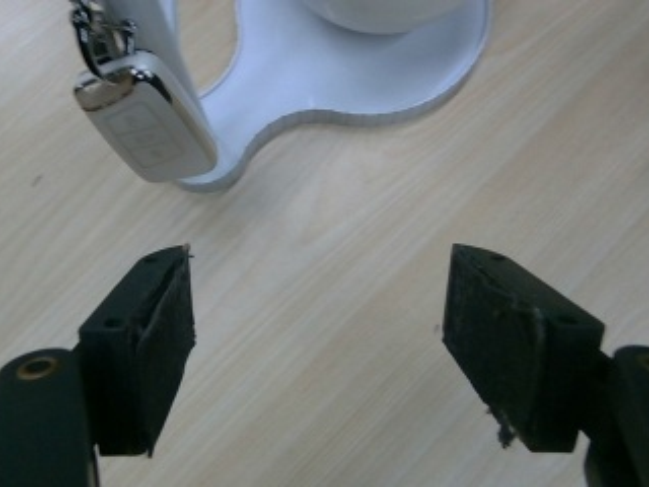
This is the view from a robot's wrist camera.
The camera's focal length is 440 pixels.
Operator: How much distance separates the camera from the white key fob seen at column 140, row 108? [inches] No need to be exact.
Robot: Its depth is about 7 in.
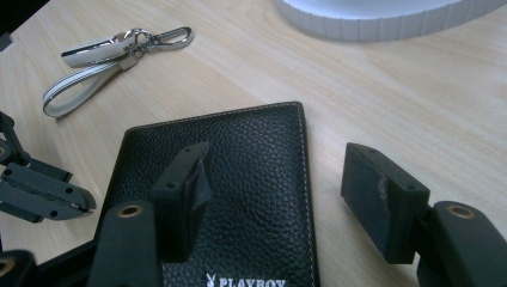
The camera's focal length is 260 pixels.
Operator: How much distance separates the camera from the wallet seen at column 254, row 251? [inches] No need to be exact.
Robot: Its depth is about 4 in.
